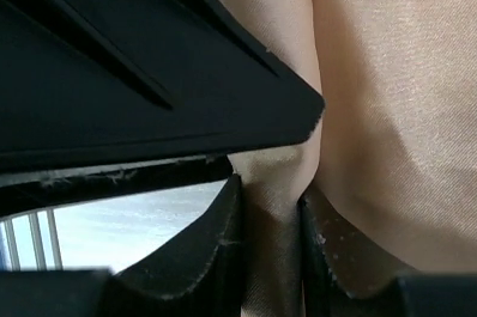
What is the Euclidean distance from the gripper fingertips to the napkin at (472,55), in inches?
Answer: The gap from the gripper tips to the napkin at (472,55) is around 2.8 in.
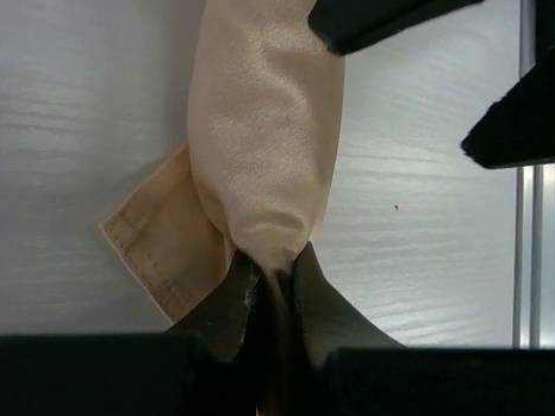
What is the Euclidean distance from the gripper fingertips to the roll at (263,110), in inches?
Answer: The gap from the gripper tips to the roll at (263,110) is around 1.9 in.
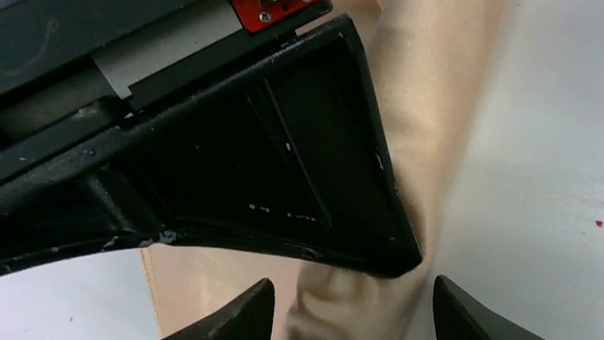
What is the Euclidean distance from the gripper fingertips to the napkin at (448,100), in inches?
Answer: The gap from the gripper tips to the napkin at (448,100) is around 2.8 in.
